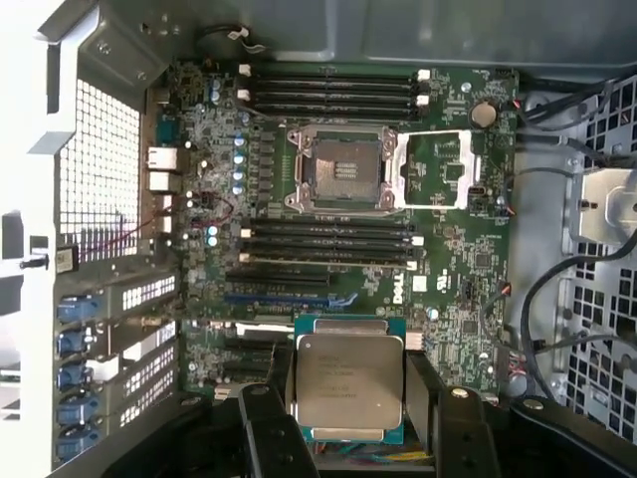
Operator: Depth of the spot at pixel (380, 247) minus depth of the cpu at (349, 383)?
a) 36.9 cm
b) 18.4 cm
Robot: b) 18.4 cm
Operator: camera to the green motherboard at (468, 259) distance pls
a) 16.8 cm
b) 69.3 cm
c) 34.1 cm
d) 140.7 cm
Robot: c) 34.1 cm
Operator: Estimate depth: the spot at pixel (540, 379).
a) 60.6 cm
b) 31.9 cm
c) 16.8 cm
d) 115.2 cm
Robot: b) 31.9 cm
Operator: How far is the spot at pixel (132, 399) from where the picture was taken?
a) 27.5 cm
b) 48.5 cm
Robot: a) 27.5 cm
